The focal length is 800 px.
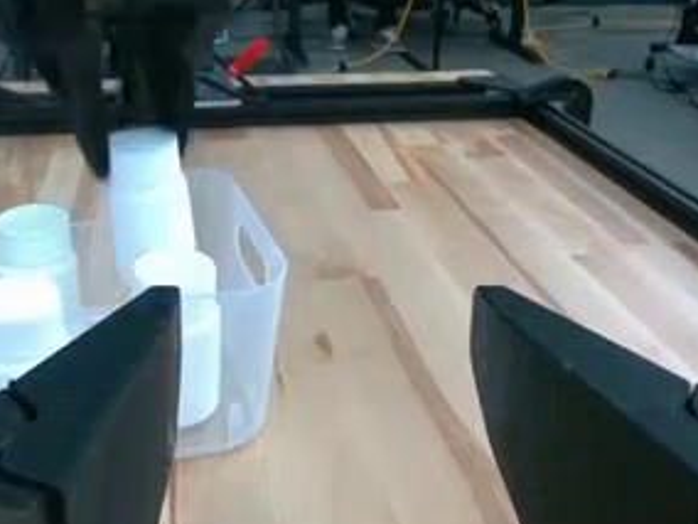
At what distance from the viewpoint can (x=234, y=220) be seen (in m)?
0.407

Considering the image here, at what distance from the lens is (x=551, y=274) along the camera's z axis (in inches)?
20.58

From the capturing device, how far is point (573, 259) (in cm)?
54.2

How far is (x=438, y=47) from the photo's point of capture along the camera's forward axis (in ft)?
14.672

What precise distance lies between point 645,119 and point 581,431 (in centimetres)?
391.9

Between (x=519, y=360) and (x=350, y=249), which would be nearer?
(x=519, y=360)

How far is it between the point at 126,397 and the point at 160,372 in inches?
0.57

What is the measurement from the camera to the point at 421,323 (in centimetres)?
45.7

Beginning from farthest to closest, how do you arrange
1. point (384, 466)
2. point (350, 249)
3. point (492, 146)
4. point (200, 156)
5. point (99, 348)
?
point (492, 146) > point (200, 156) > point (350, 249) > point (384, 466) > point (99, 348)

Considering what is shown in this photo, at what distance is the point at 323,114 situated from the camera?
2.546 ft

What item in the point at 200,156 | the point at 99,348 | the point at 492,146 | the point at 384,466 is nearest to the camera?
the point at 99,348

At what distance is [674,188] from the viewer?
62.2 centimetres

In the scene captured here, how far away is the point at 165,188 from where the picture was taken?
1.148ft

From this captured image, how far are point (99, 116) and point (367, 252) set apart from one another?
0.777 ft

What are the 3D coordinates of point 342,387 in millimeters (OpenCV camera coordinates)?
(-5, 61, 401)

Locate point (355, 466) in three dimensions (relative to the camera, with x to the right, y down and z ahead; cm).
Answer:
(0.1, 8.6, 35.1)

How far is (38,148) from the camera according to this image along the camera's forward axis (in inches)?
26.64

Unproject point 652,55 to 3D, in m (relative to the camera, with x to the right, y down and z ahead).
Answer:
(1.628, -1.126, 4.424)

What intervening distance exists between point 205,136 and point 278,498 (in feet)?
1.514

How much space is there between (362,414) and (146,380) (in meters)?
0.308

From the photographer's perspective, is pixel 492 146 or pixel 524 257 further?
pixel 492 146

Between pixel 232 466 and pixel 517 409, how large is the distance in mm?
267

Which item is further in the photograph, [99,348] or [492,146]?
[492,146]
